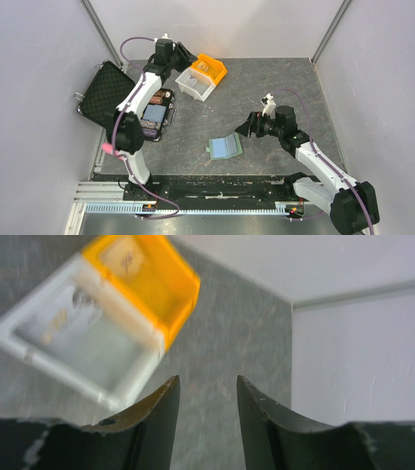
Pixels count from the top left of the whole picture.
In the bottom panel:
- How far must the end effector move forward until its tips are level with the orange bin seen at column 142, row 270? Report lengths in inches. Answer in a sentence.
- Counting only the direction the gripper points, the orange bin seen at column 142, row 270 is ahead of the jaw tips by 9.7 in.
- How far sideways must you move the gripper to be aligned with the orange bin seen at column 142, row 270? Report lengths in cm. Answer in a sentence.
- For the fingers to line up with the orange bin seen at column 142, row 270, the hand should shift 11.0 cm left.
